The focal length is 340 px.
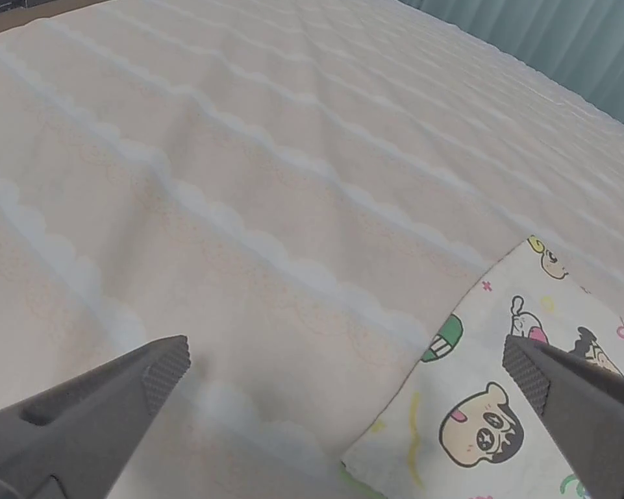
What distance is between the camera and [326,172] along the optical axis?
0.759 feet

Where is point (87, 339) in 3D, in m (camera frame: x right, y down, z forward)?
(-0.094, 0.041, 0.130)

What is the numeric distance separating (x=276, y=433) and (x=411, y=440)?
5.7 cm

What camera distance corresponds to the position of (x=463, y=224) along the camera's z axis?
0.235 m

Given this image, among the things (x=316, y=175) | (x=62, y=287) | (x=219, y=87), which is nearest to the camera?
(x=62, y=287)

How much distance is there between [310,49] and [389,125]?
164mm

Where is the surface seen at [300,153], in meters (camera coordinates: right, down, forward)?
(-0.009, -0.069, 0.237)

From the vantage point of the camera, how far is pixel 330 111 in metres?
0.284

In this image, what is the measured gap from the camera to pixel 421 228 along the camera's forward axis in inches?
8.73

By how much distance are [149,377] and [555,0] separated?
142.0 cm

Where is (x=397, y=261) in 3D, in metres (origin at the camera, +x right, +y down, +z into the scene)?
(0.050, 0.008, 0.198)

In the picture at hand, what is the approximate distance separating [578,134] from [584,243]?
14.82 inches

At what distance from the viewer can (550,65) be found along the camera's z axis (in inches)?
37.05

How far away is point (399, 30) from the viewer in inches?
22.00

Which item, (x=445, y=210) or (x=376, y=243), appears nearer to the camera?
(x=376, y=243)

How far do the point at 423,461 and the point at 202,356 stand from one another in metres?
0.103

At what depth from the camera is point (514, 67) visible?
668mm

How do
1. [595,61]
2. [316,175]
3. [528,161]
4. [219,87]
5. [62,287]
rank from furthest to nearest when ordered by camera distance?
[595,61] > [528,161] > [219,87] > [316,175] > [62,287]

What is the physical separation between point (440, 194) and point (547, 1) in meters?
1.198

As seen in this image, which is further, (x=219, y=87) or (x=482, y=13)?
(x=482, y=13)

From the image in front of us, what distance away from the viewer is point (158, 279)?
0.507 feet

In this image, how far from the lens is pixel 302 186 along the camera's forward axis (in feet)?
0.708

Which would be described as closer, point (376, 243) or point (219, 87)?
point (376, 243)
